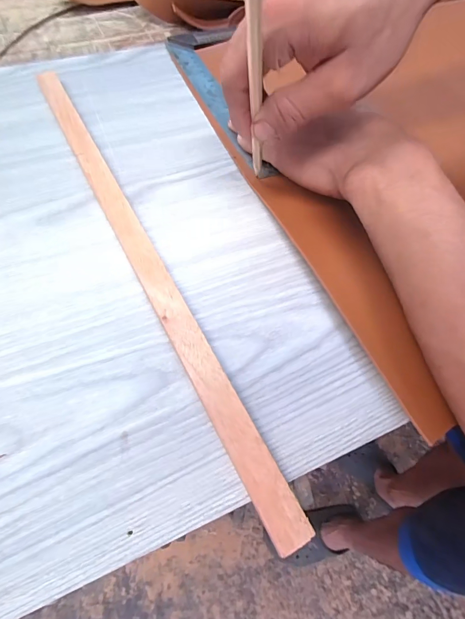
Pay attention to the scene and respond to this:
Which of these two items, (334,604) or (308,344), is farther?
(334,604)

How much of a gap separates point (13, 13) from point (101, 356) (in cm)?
53.1

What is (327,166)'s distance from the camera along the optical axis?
256 mm

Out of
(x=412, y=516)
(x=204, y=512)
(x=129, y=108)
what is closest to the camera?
(x=204, y=512)

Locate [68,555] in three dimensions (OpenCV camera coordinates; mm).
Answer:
(-78, 118, 166)

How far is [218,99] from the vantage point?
36.5cm

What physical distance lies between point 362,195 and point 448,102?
252 mm

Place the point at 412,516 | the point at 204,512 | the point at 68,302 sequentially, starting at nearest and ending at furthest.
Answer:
the point at 204,512, the point at 68,302, the point at 412,516

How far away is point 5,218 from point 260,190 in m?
0.21

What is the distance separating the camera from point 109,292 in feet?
0.79

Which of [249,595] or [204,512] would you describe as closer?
[204,512]

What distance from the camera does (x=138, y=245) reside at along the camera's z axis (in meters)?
0.25

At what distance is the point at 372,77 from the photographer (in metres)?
0.19

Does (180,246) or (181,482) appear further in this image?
(180,246)

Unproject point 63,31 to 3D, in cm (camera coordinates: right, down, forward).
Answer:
(-21.5, -35.4, 44.1)

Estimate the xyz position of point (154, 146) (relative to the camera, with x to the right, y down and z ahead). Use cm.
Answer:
(-7.3, -15.4, 32.7)

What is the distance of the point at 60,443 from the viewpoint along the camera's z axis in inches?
7.49

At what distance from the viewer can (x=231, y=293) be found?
24.8cm

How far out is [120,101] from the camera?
1.174 feet

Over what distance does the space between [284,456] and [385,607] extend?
1.00 meters

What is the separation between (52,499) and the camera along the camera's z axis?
17.7cm

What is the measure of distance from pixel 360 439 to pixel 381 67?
0.21m

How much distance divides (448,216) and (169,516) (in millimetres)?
221
